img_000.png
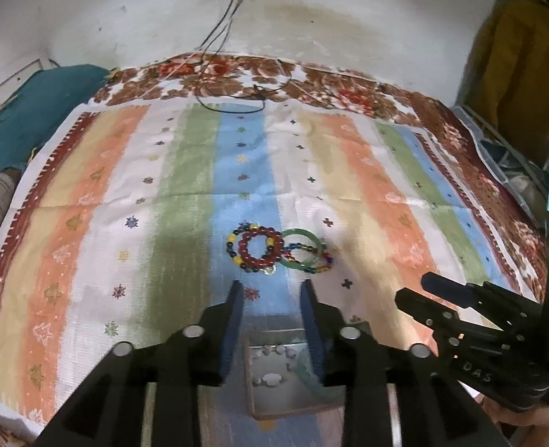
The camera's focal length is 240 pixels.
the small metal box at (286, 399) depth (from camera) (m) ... 0.223
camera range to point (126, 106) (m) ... 0.567
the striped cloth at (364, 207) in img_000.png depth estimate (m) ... 0.445
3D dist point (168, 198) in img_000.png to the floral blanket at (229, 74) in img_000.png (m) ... 0.619
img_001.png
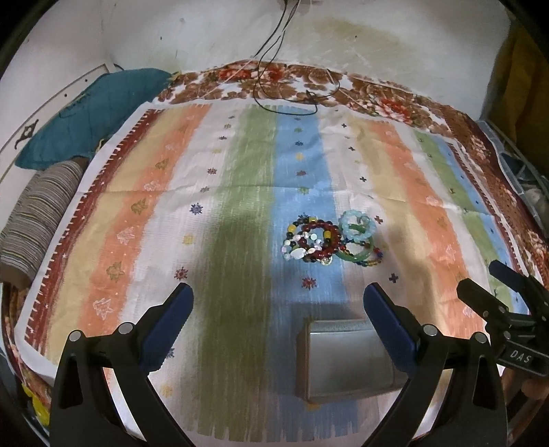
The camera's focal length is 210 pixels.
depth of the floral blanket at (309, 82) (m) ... 0.699
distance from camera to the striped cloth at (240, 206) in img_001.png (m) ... 0.360
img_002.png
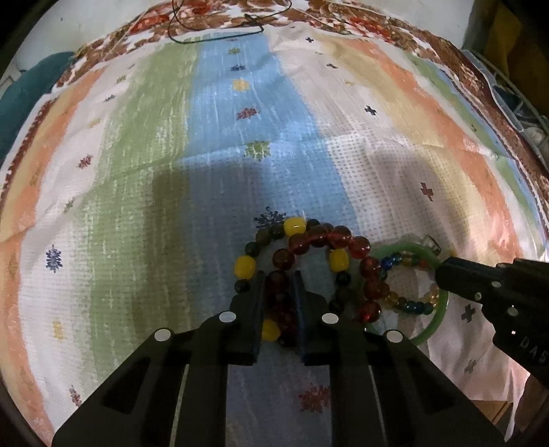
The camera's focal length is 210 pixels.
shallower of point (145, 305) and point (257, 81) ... point (145, 305)
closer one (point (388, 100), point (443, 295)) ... point (443, 295)
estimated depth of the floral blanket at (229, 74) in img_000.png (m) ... 0.744
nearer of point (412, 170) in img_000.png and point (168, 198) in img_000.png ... point (168, 198) in img_000.png
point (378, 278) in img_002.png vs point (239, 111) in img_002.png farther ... point (239, 111) in img_002.png
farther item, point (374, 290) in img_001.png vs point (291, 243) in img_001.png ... point (291, 243) in img_001.png
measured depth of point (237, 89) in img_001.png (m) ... 0.648
